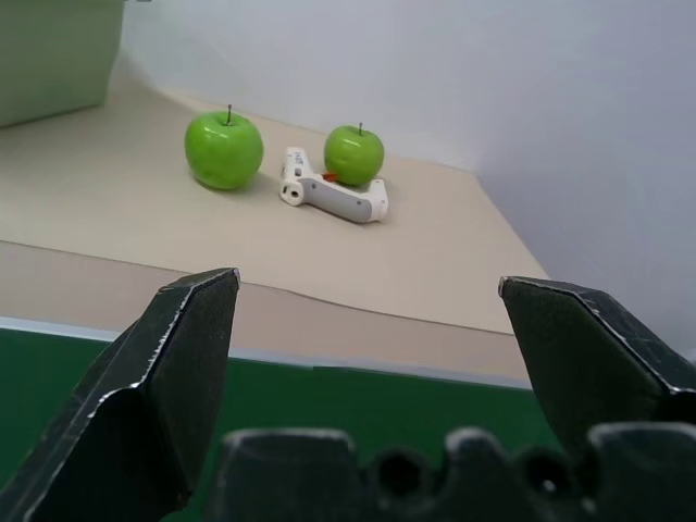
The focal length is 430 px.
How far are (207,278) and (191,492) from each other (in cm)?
3.9

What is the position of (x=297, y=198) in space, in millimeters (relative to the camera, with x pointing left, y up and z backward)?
(46, 63, -442)

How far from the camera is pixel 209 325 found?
0.266 feet

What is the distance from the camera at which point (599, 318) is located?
0.070 m

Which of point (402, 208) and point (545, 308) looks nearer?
point (545, 308)

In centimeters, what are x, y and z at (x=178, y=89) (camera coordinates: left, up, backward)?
(22.1, 23.0, -57.6)

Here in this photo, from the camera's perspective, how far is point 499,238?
547 millimetres

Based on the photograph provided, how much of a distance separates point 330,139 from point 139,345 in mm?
475

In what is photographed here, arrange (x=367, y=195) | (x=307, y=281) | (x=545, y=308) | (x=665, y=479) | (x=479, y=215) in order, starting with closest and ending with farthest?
(x=665, y=479) < (x=545, y=308) < (x=307, y=281) < (x=367, y=195) < (x=479, y=215)

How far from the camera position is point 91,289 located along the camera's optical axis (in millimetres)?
279

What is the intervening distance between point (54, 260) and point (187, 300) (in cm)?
27.3

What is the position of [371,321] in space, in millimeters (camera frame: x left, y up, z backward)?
(-23, -49, -346)

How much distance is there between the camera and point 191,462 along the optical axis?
0.068 meters

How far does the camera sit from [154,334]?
0.065m

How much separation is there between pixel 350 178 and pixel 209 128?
174 mm

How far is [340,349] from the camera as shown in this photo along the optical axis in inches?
12.25

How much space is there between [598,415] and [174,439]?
6.6 cm

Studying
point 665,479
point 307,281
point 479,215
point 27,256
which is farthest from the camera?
point 479,215

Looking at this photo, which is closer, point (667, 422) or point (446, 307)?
point (667, 422)

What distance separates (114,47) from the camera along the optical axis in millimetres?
450

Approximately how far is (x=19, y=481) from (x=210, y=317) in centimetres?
3.9

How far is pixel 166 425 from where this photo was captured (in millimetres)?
61

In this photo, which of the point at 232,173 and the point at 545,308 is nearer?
the point at 545,308
